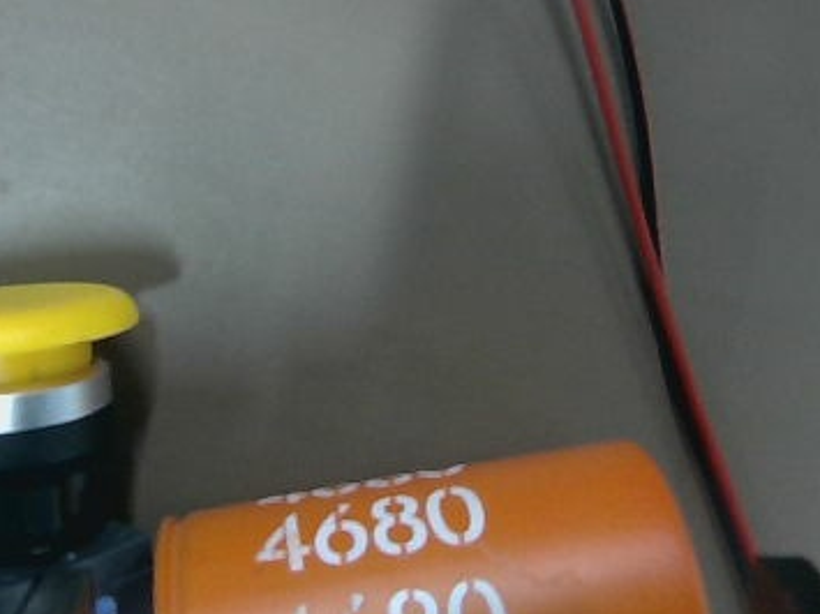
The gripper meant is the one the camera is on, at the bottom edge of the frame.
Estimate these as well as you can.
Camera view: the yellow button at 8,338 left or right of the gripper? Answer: Left.
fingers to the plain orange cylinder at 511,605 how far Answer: 1.5 cm.
